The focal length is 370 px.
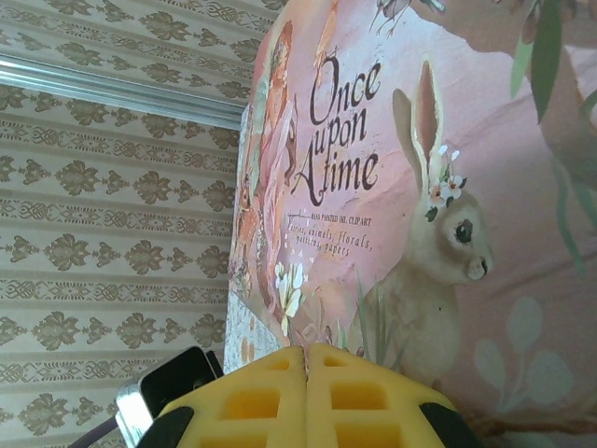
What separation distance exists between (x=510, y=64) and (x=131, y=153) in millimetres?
773

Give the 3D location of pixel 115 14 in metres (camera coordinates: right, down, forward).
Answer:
(-0.271, -0.304, 0.523)

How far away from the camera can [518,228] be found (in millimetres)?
63

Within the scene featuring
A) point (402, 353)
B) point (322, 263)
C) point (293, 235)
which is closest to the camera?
point (402, 353)

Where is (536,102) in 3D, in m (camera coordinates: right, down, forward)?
(0.041, -0.021, 0.062)

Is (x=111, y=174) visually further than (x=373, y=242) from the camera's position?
Yes

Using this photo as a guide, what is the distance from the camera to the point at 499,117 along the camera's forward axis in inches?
2.71

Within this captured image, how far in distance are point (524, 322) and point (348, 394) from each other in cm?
3.5

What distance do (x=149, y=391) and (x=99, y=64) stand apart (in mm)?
677

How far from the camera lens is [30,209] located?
0.655 metres

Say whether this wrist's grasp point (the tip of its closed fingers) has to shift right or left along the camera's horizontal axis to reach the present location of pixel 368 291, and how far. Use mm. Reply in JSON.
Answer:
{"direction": "right", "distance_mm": 18}

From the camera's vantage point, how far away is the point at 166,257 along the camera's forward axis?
73.4cm

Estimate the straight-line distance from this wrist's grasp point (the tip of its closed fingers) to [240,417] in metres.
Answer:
0.026

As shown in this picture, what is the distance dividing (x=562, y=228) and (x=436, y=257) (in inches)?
1.07

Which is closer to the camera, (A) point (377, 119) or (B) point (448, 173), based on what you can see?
(B) point (448, 173)

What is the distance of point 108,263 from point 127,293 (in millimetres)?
67

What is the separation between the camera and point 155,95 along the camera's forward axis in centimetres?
73.3

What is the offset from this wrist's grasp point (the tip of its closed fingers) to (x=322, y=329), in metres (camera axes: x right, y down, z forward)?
(0.006, 0.002, 0.036)

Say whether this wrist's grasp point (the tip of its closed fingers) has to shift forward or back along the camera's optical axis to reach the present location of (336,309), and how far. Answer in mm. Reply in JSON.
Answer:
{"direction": "forward", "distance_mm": 27}

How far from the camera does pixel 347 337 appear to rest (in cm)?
11.2

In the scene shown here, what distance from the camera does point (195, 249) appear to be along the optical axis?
75.7 cm

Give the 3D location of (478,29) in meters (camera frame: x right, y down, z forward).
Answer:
(0.037, -0.040, 0.075)

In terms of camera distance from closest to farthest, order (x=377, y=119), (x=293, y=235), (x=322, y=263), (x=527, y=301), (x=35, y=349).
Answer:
(x=527, y=301)
(x=377, y=119)
(x=322, y=263)
(x=293, y=235)
(x=35, y=349)

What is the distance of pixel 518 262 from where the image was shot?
0.063 m

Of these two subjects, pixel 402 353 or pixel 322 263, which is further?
pixel 322 263

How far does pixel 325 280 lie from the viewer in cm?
13.1

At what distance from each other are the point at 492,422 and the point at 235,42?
623mm
